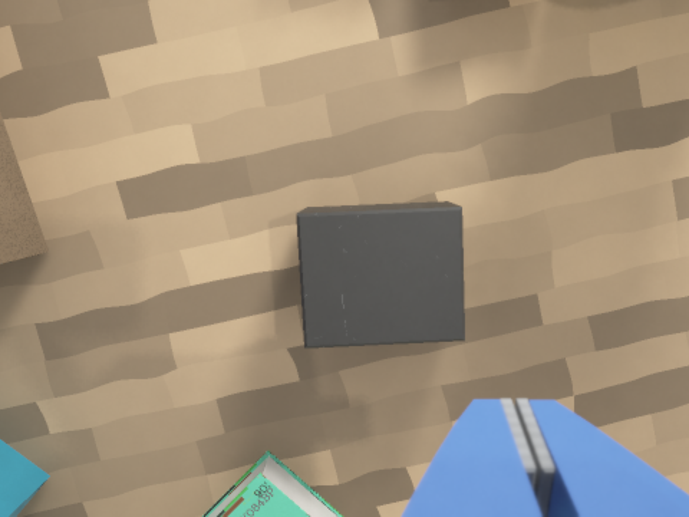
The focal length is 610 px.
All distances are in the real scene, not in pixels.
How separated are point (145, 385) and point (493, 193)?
17.8 cm

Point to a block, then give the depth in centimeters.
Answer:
(381, 273), 22.7 centimeters

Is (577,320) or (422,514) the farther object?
(577,320)

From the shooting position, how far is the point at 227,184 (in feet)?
0.877

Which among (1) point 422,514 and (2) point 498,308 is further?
(2) point 498,308

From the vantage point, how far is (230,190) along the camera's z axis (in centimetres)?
26.8

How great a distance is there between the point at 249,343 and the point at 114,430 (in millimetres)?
74

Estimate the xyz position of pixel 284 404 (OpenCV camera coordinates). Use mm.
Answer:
(-27, 67, 281)

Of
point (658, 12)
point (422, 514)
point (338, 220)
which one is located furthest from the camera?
point (658, 12)

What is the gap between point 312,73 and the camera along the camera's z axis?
0.851 ft

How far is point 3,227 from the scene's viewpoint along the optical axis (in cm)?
24.7

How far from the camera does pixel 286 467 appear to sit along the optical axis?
11.18 inches

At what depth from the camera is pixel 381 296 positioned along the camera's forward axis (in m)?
0.228

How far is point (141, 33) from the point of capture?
0.852 feet

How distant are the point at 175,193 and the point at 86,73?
60 mm

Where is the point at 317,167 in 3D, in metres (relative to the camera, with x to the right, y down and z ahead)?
(-0.011, -0.039, 0.265)

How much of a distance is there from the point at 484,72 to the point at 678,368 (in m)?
0.162

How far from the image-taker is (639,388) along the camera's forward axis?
0.274 m
